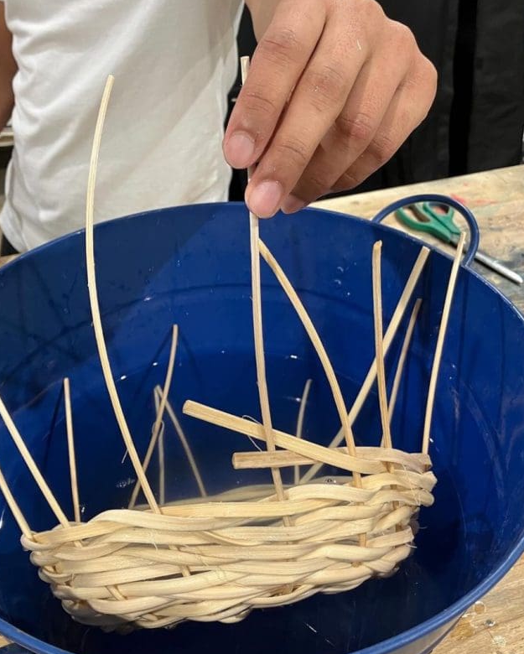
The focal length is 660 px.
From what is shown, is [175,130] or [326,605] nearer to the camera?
[326,605]

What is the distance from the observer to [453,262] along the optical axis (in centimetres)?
43

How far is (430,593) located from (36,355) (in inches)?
12.1

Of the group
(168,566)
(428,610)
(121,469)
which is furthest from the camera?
(121,469)

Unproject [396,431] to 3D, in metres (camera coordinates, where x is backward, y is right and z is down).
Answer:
(-0.50, 0.10, 0.08)

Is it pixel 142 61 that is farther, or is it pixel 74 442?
pixel 142 61

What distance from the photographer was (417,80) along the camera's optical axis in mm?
344

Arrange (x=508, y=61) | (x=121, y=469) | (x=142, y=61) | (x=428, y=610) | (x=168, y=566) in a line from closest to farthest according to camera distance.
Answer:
(x=168, y=566) → (x=428, y=610) → (x=121, y=469) → (x=142, y=61) → (x=508, y=61)

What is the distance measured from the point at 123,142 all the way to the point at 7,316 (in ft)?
0.94

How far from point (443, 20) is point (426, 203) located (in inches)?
21.6

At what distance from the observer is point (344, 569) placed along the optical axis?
0.33 metres

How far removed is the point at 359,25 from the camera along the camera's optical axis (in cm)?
32

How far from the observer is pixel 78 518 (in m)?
0.41

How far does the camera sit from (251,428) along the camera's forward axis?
33 cm

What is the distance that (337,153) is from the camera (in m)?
0.34

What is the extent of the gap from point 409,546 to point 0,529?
0.25 meters

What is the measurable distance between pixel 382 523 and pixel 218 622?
0.34ft

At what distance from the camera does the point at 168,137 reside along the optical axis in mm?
677

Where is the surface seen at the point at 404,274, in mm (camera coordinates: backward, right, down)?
(-475, 101, -38)

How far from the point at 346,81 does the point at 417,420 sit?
27cm

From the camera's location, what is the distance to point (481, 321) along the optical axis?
0.43m

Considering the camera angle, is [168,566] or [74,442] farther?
[74,442]

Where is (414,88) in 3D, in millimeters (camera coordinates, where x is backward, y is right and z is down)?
(-344, 80, -125)
